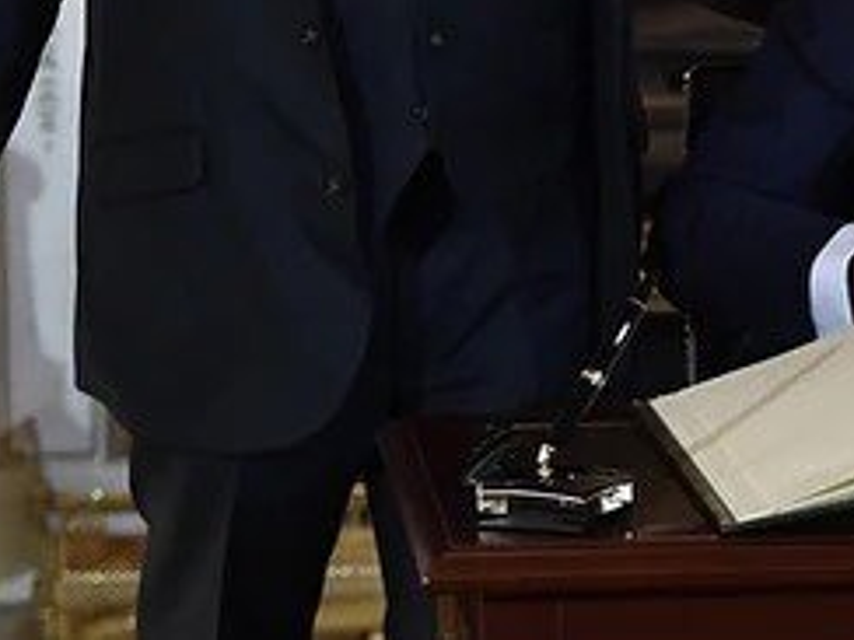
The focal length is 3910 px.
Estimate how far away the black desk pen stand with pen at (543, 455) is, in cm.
198.5
